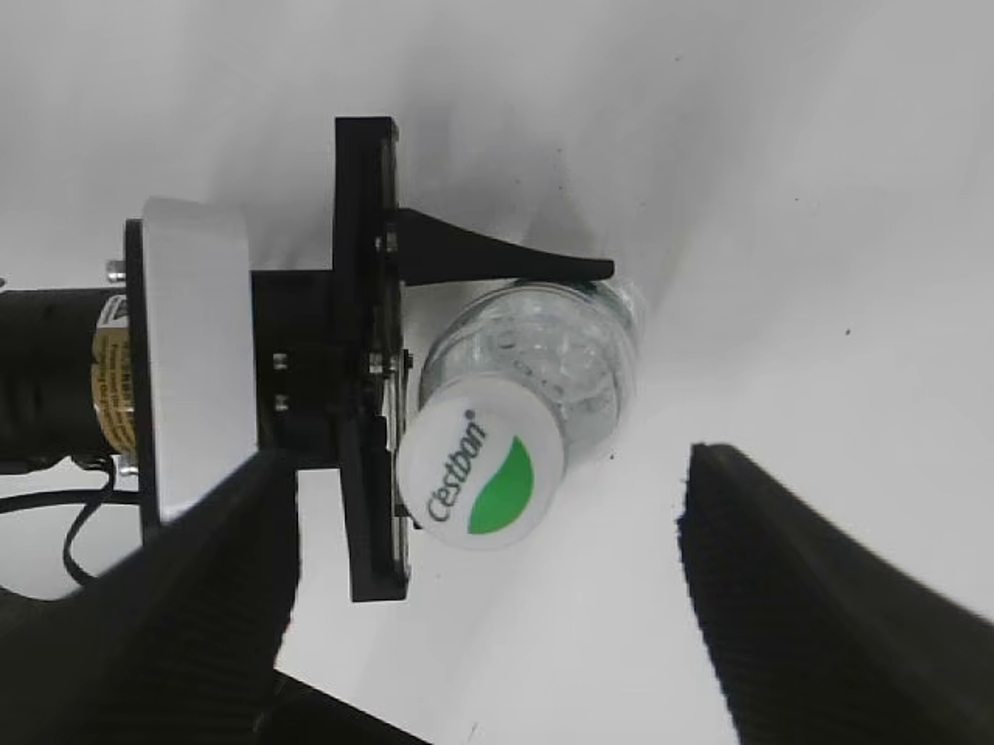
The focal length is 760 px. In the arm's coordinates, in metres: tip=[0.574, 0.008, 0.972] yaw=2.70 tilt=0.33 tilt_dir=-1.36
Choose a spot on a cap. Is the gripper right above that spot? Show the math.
Cap: pixel (469, 467)
Spot straight below the gripper: (515, 461)
Gap right in the picture ≈ -0.009 m
Gap up in the picture ≈ -0.001 m
Picture right, in the arm's axes = (cos(yaw), sin(yaw)) = (cos(2.70), sin(2.70)) = (-0.904, 0.427)
Picture up, in the arm's axes = (-sin(yaw), cos(yaw)) = (-0.427, -0.904)
Move = gap right · picture right + gap up · picture up = -0.009 · (-0.904, 0.427) + (-0.001) · (-0.427, -0.904) = (0.009, -0.003) m
Goal = tip + move = (0.574, 0.008) + (0.009, -0.003) = (0.583, 0.005) m
Length of the move = √(0.009² + (-0.003)²) = 0.009 m
Lined up (within 0.02 m)? 0.009 < 0.02, so yes
